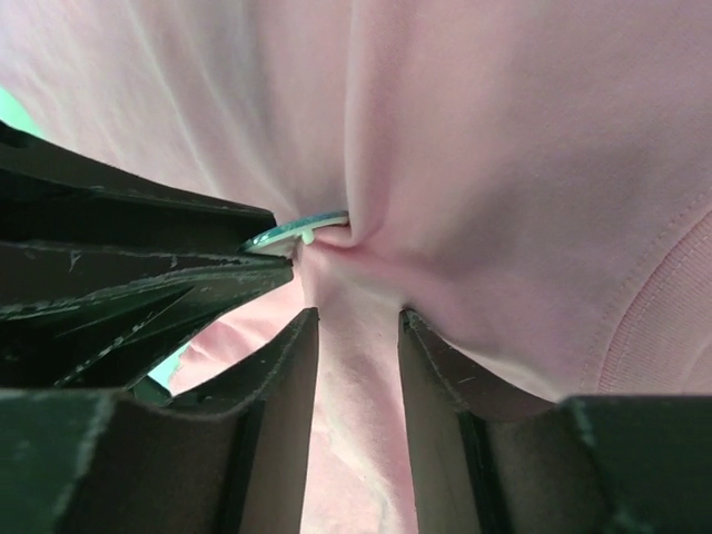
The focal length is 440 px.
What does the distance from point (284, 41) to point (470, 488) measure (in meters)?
0.149

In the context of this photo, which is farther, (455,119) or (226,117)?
(226,117)

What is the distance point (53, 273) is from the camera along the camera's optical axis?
97mm

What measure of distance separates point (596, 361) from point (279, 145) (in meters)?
0.130

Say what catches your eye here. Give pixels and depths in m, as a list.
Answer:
- garment [501, 167]: 0.117 m
- brooch [292, 231]: 0.149 m

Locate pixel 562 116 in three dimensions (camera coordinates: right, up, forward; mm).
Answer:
(48, 37, 103)

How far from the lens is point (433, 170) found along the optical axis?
130 mm

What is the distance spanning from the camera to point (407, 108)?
0.422ft

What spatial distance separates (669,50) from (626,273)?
0.160ft

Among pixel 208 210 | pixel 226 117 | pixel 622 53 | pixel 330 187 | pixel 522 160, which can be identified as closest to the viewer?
pixel 622 53

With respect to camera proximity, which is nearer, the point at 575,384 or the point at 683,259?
the point at 683,259

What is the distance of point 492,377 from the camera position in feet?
0.287

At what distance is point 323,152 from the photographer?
0.155 m

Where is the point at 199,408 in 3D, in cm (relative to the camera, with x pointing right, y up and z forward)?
(-2.6, -2.2, 7.0)

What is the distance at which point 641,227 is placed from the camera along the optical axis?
100mm

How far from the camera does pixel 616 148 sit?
0.098 meters

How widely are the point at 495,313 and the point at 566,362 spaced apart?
24mm

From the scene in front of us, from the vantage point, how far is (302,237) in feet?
0.521
